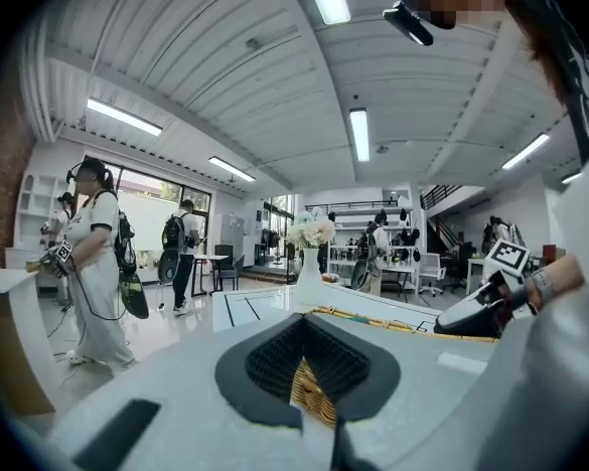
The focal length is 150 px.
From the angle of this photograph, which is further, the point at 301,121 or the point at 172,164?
the point at 172,164

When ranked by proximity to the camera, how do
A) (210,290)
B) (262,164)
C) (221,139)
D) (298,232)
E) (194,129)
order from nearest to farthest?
(298,232), (194,129), (221,139), (210,290), (262,164)

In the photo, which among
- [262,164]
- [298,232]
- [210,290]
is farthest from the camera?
[262,164]

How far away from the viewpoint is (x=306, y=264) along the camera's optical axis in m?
0.533

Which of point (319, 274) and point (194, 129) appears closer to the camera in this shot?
point (319, 274)

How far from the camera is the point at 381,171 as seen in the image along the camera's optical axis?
338.9cm

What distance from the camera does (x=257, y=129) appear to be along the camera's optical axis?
223.5 centimetres

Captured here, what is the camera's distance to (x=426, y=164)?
2651 millimetres

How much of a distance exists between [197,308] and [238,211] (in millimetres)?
3566

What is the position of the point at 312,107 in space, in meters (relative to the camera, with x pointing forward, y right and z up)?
(1.744, 0.230, 1.788)

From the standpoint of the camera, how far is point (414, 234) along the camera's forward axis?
2.698m

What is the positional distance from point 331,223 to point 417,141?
113.64 inches

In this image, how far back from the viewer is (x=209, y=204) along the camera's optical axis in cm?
436.5

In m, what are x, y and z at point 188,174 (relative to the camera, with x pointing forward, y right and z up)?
(3.425, -2.775, 1.599)

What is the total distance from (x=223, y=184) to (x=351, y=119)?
412.6 centimetres

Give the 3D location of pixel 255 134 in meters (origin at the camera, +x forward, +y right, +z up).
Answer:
(2.358, -0.700, 1.770)

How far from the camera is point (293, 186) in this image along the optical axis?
451.6cm

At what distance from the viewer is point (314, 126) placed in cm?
212.7

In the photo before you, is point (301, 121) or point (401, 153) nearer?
point (301, 121)

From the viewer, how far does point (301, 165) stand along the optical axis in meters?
3.419

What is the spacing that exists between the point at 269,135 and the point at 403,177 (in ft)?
11.015

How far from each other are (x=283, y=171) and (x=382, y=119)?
2.565m

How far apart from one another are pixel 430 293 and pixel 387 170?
3.080m
